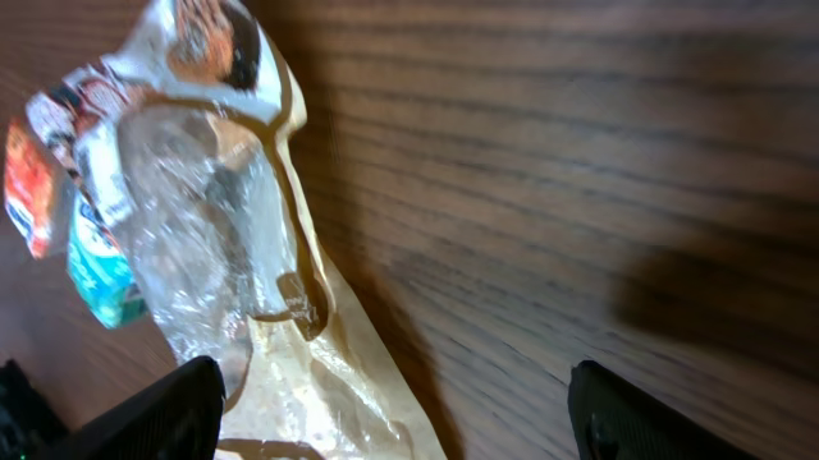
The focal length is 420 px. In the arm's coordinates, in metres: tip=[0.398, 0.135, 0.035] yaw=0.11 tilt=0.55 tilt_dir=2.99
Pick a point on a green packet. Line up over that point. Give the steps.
Green packet: pixel (100, 274)
Where the gripper would land: (473, 309)
Error right in the image ≈ -0.192 m
Error up in the image ≈ -0.024 m (measured in the arm's xy plane; from this camera angle, the point appears above the landing spot)
Image right, in the arm's axes = (cos(yaw), sin(yaw)) = (cos(0.11), sin(0.11)) = (0.994, 0.110)
Image up, in the arm's axes = (-sin(yaw), cos(yaw)) = (-0.110, 0.994)
Move = error right · image right + error up · image up = -0.192 · (0.994, 0.110) + (-0.024) · (-0.110, 0.994) = (-0.188, -0.045) m
Goal = tip + move = (0.398, 0.135) + (-0.188, -0.045) = (0.210, 0.090) m
Distance to move = √((-0.188)² + (-0.045)²) = 0.193 m
Lined up before the move (within 0.02 m)? 0.193 ≥ 0.02, so no
